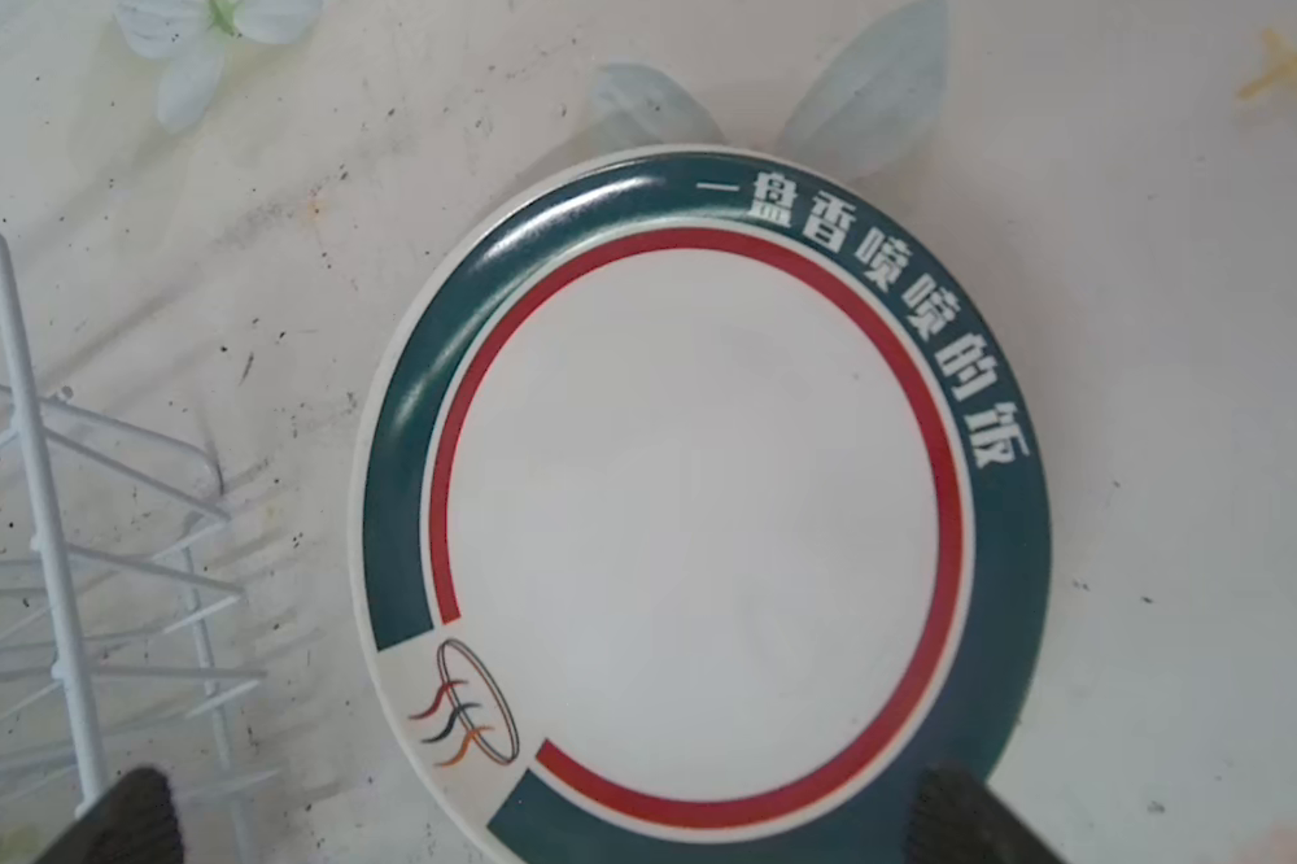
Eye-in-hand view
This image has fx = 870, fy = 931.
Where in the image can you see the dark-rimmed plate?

x=698, y=533

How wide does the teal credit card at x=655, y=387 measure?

I don't see the teal credit card anywhere in the frame.

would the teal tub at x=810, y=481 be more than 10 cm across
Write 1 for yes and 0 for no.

I can't spot any teal tub.

